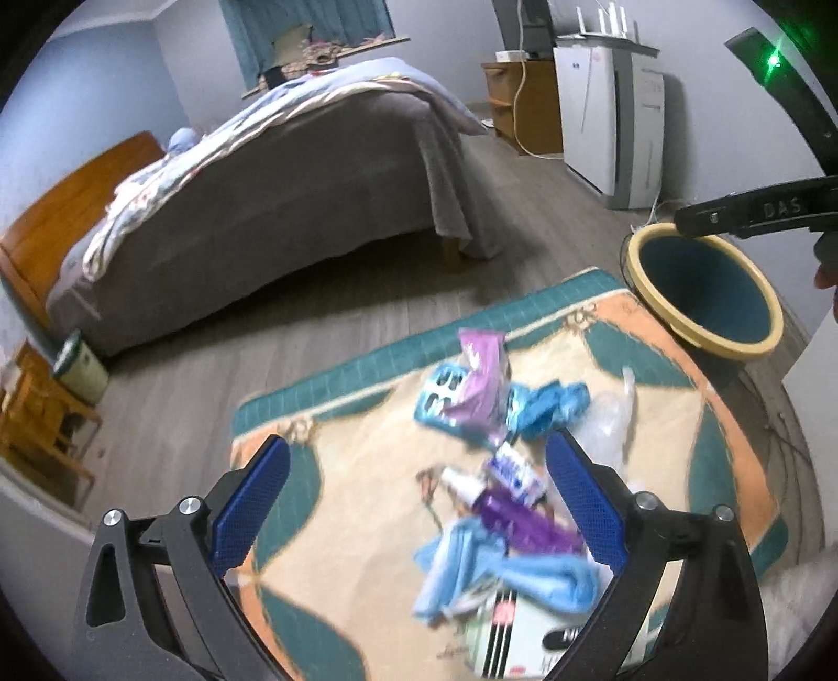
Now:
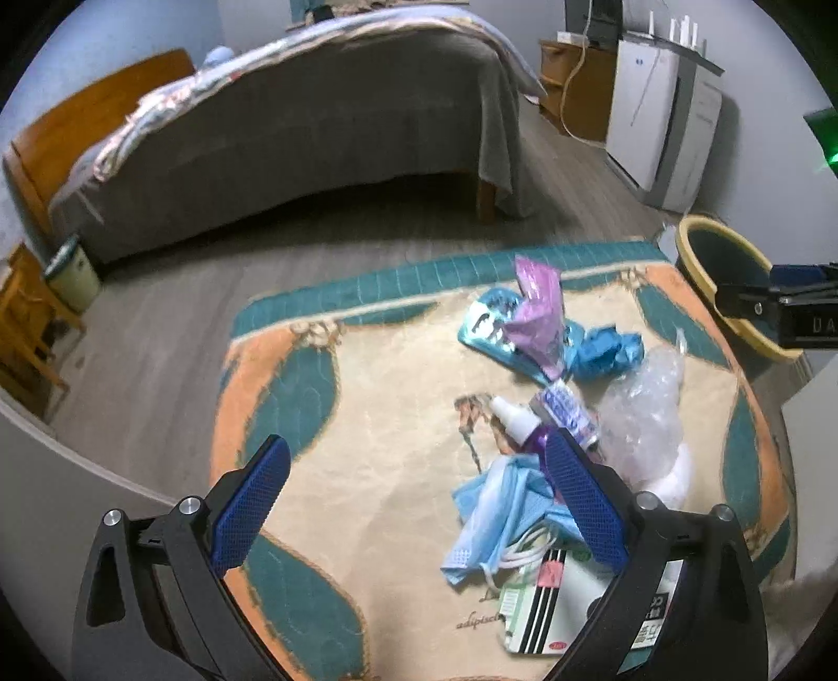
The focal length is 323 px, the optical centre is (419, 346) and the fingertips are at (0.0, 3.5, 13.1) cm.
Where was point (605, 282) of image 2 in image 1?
[551, 332]
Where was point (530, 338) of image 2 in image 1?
[470, 414]
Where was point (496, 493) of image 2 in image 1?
[446, 553]
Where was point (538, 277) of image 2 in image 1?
[480, 348]
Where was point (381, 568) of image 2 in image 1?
[372, 615]
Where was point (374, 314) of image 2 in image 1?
[342, 407]
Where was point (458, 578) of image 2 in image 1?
[427, 619]
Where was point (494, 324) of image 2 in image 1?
[443, 401]
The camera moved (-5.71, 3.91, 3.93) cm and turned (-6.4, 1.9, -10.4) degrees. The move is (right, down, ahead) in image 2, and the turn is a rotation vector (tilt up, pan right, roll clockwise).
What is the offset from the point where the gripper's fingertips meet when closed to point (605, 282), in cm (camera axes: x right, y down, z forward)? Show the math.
Same point in image 1: (551, 332)
Lens distortion: too large to triangulate
Depth ≈ 28.7 cm
Right of the camera ≈ 19.0 cm
Down from the camera ≈ -6.6 cm
Offset = (right, down, depth) - fingertips = (19.0, -6.6, 28.7) - (0.0, 3.5, 13.1) = (19.0, -10.1, 15.6) cm
Between the fingers? no
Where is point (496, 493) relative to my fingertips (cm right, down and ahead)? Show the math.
Same point in image 1: (446, 553)
Lens distortion: too large to triangulate
Depth ≈ 16.8 cm
Right of the camera ≈ 4.4 cm
Down from the camera ≈ 8.5 cm
Offset = (right, down, depth) - fingertips = (4.4, 8.5, 16.8) - (0.0, 3.5, 13.1) = (4.4, 5.0, 3.7) cm
Between the fingers? no
